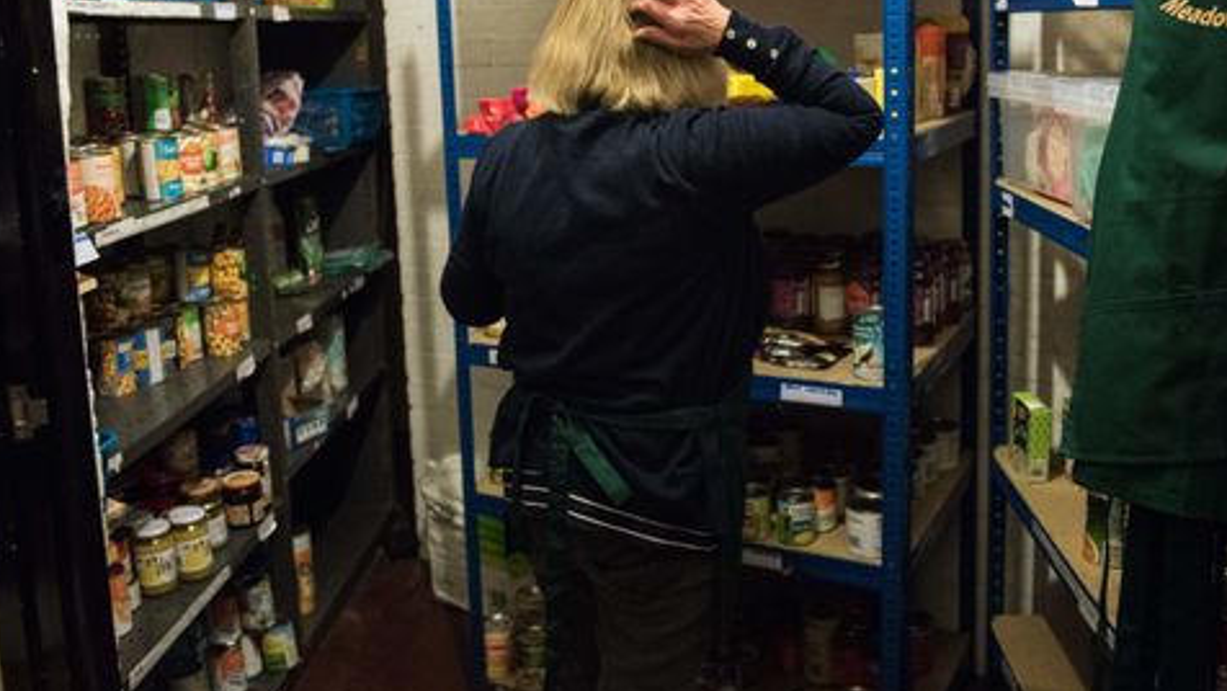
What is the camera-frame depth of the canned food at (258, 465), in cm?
314.8
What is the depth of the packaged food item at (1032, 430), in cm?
278.6
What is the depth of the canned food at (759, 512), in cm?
279.7
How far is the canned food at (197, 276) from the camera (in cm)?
304.3
